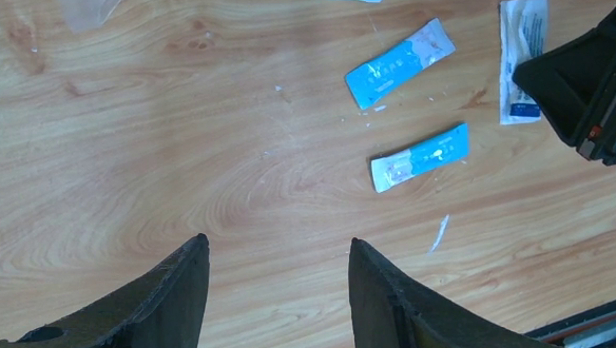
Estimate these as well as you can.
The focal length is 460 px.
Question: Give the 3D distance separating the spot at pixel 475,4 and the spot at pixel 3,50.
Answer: ~0.286 meters

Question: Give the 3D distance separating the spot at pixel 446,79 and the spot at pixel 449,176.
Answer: ~0.068 meters

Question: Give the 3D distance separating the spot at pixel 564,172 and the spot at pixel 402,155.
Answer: ~0.148 meters

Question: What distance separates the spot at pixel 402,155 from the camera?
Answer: ~0.312 meters

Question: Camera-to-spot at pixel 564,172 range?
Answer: ~0.367 meters

